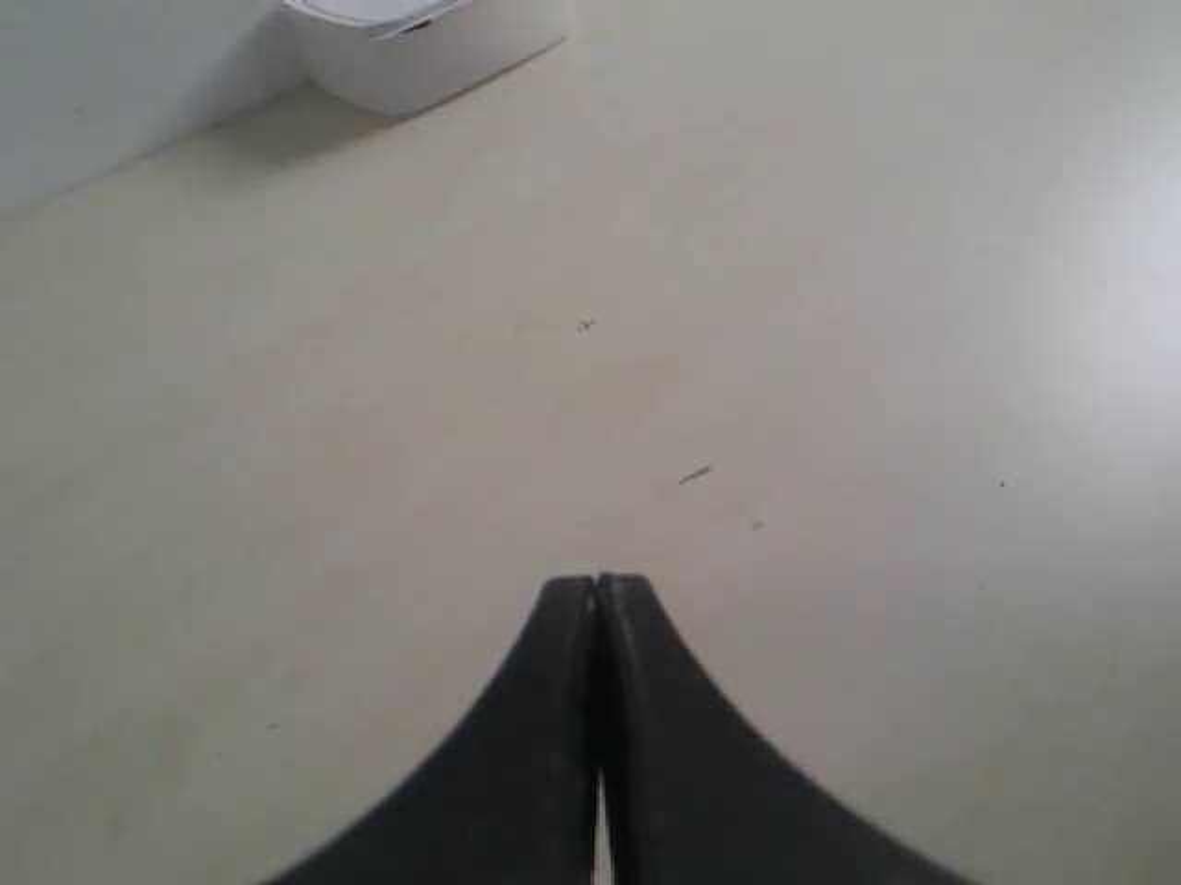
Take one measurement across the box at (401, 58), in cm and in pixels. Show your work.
True size: about 16.0 cm
Edge pixels: (301, 58), (532, 58)
Size in pixels = 532 - 301 = 231 px
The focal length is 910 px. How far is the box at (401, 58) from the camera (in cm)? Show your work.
Depth = focal length * true size / size in pixels = 910 * 16.0 / 231 = 63.0 cm
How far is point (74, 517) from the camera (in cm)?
37.0
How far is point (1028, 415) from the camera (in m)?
0.333
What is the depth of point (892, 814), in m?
0.240
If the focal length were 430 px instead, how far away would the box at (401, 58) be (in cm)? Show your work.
Depth = focal length * true size / size in pixels = 430 * 16.0 / 231 = 29.8 cm
